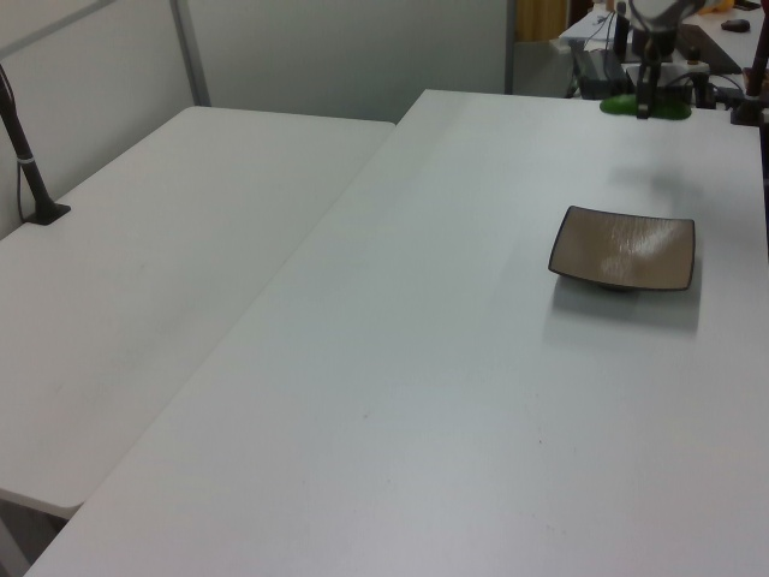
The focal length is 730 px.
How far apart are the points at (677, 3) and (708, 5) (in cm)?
9.4
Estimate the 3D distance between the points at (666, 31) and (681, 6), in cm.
20.7
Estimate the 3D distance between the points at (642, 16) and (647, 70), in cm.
18.9
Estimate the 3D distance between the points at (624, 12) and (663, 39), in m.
0.090
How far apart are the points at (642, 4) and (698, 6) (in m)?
0.089
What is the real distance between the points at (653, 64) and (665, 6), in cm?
21.0
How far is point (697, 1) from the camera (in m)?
1.081
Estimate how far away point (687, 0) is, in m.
1.090
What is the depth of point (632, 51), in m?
1.335
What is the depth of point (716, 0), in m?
1.162
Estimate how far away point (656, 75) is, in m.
1.345
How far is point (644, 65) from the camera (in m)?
1.326
